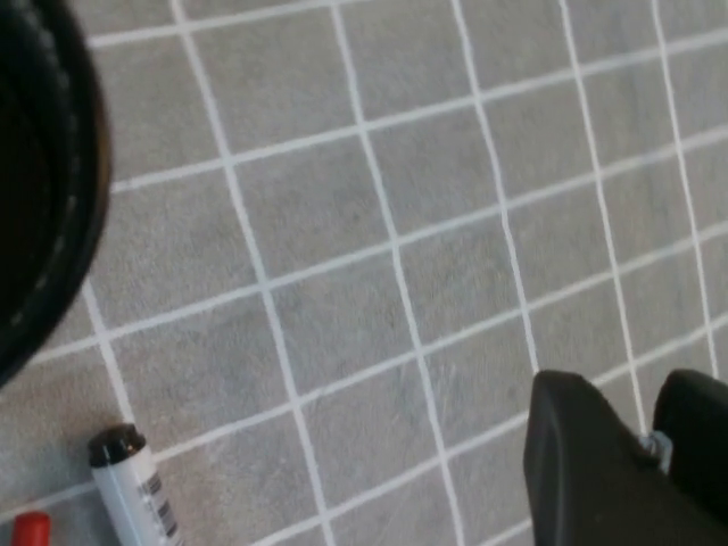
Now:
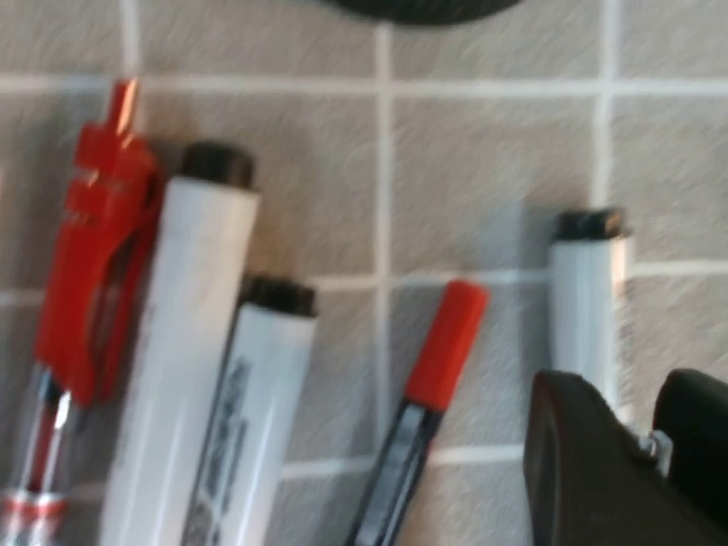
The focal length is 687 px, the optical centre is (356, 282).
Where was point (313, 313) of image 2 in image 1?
out of view
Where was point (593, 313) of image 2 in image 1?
[128, 512]
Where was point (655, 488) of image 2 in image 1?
on the gripper
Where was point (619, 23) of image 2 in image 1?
[98, 289]
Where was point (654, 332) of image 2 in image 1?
[202, 489]
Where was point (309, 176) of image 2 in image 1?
out of view
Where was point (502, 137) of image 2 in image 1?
[27, 399]
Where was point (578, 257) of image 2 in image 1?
[104, 477]
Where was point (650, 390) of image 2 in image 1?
[212, 529]
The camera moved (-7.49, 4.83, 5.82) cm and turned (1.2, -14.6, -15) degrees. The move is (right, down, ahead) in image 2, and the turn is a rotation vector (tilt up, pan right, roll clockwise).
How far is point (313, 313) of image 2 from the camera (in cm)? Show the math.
Match in image 1: out of view, so can't triangulate
Estimated depth: about 13.2 cm
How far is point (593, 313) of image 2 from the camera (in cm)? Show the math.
Match in image 1: (128, 512)
Lens distortion: small
Corrected for the turn = (128, 512) rotated by (-1.2, 14.6, 15) degrees = (258, 473)
Disparity in x = 258 - 593 = -335 px
Pixels from centre = 258 - 356 = -98 px
Depth = (focal length * move right - pixels from centre * move ahead) / disparity = (687 * (-7.49) - (-98) * 5.82) / (-335) = (-5145.63 - (-570.36)) / (-335) = -4575.27 / (-335) = 13.7 cm
